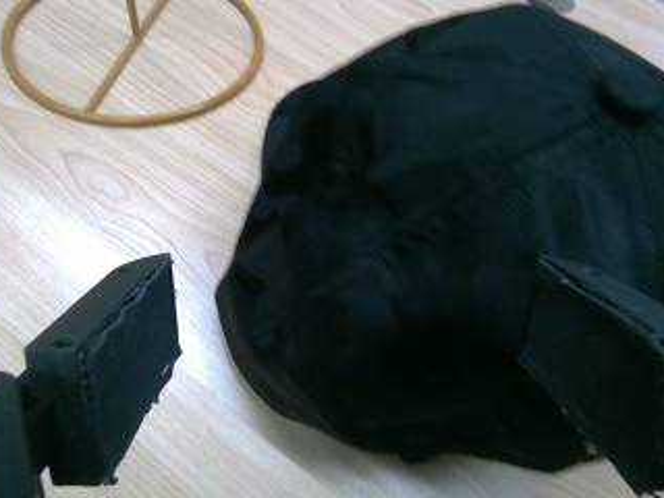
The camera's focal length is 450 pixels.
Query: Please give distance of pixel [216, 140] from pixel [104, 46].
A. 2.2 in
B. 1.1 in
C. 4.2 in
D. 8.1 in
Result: C
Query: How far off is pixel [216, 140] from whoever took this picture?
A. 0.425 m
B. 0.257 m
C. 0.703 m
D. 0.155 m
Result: B
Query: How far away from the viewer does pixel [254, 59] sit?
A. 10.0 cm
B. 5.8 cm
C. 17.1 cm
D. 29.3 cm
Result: D
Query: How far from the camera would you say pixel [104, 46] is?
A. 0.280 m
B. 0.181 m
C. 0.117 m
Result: A
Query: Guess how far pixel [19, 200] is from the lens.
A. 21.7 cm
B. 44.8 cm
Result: A
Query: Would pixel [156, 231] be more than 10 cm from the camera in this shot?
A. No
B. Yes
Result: B
